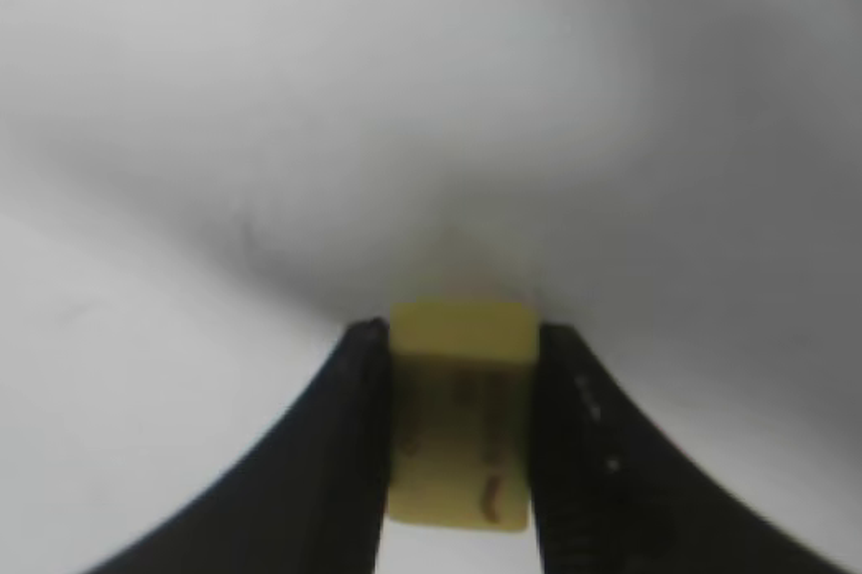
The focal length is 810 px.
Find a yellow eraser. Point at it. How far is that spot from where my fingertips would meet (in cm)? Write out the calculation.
Where the fingertips would meet: pixel (461, 406), depth ≈ 12.0 cm
Yellow eraser: pixel (461, 413), depth ≈ 11.3 cm
Ahead = object depth - fingertip depth = 11.3 - 12.0 = -0.7 cm
Right of the fingertips ≈ 0.0 cm
Down from the fingertips ≈ -0.1 cm
Distance = √(ahead² + right² + down²) = √((-0.7)² + 0.0² + (-0.1)²) = 0.7 cm
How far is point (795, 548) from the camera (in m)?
0.067
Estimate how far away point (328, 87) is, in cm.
11.7
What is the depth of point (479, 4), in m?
0.110
